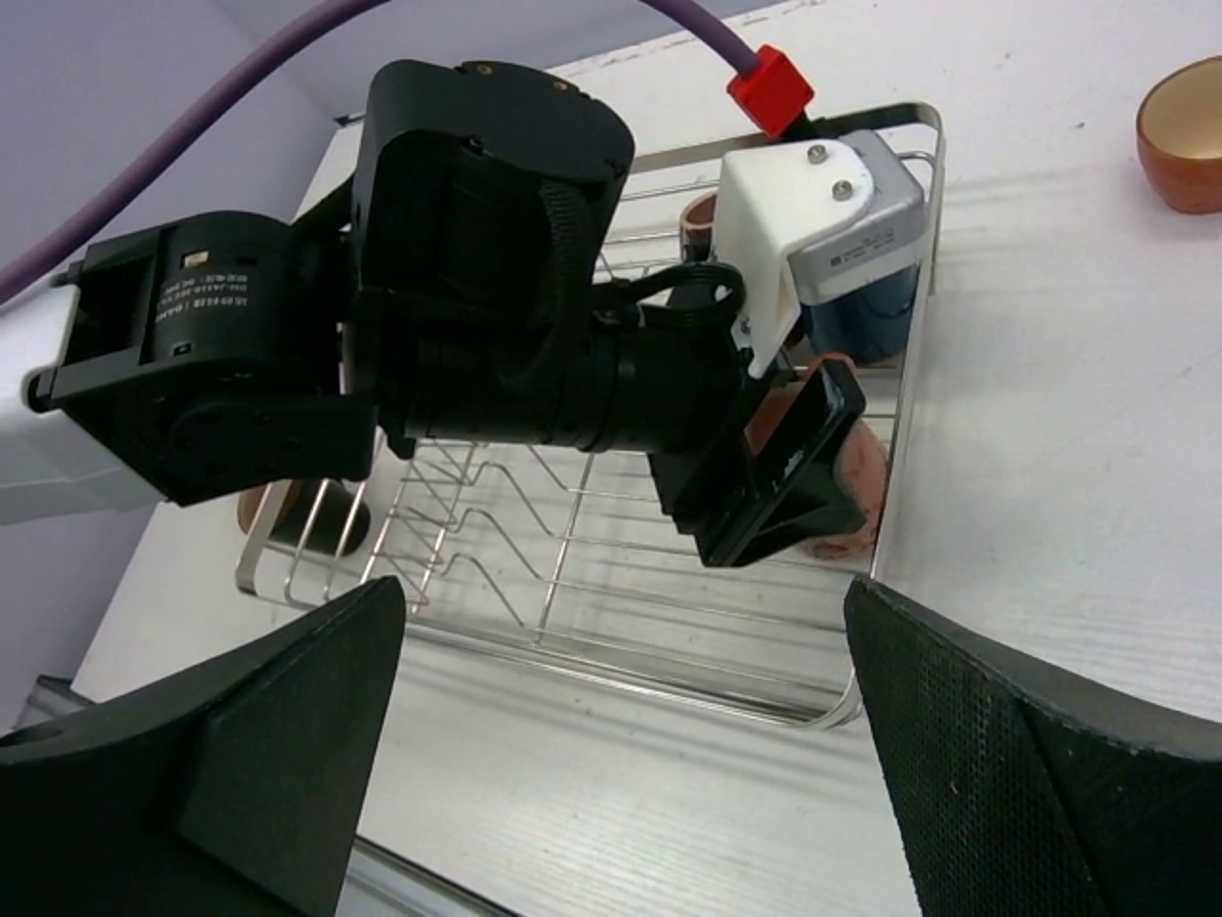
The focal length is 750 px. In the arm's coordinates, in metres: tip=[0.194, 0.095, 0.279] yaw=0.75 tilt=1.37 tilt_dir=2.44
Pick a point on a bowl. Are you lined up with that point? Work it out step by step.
Bowl: pixel (1180, 109)
Where the gripper would land if it went straight down: (899, 724)
Error right in the image ≈ 0.184 m
Error up in the image ≈ 0.268 m
Image right, in the arm's axes = (cos(yaw), sin(yaw)) = (cos(0.75), sin(0.75)) = (0.732, 0.682)
Image up, in the arm's axes = (-sin(yaw), cos(yaw)) = (-0.682, 0.732)
Move = error right × image right + error up × image up = 0.184 × (0.732, 0.682) + 0.268 × (-0.682, 0.732) = (-0.048, 0.322) m
New position = tip + move = (0.194, 0.095) + (-0.048, 0.322) = (0.146, 0.417) m
Distance to move = √((-0.048)² + 0.322²) = 0.326 m
Lined up (within 0.02 m)? 0.326 ≥ 0.02, so no
